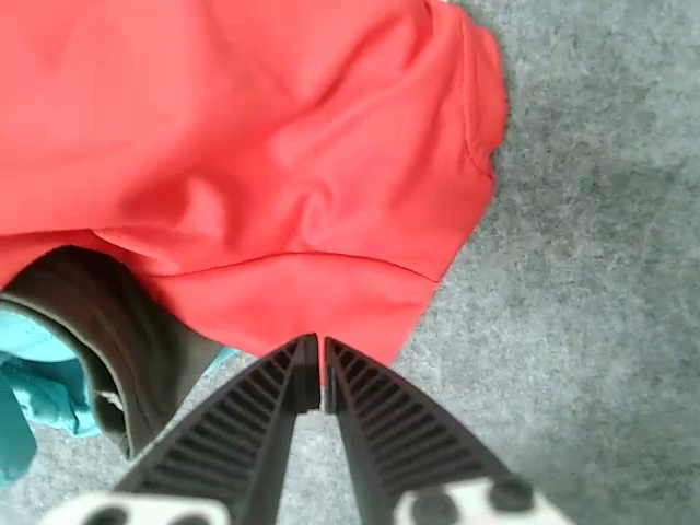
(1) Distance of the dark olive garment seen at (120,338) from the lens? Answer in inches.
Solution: 6.2in
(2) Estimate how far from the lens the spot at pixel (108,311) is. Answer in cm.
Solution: 15.7cm
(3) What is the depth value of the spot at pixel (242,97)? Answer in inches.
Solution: 5.8in
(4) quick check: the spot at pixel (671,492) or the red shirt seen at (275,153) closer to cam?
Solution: the red shirt seen at (275,153)
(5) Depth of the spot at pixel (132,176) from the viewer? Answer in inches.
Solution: 5.3in
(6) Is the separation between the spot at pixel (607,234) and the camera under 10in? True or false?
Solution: true
